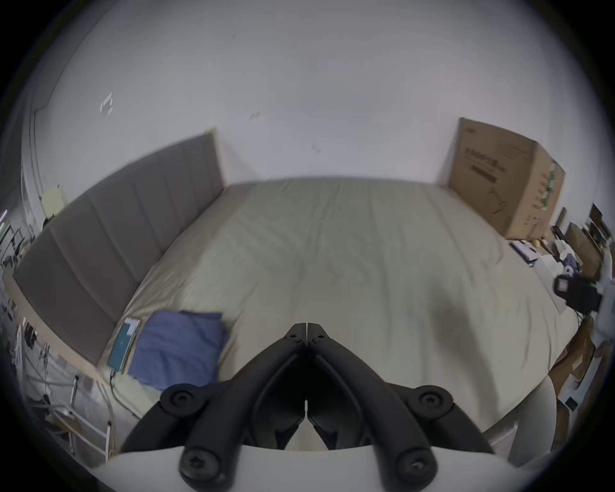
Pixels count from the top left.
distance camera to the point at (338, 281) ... 42.2 cm
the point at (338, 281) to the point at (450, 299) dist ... 29.4 cm
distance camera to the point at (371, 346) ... 29.4 cm
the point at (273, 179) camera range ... 102.9 cm
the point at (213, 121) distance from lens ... 81.1 cm
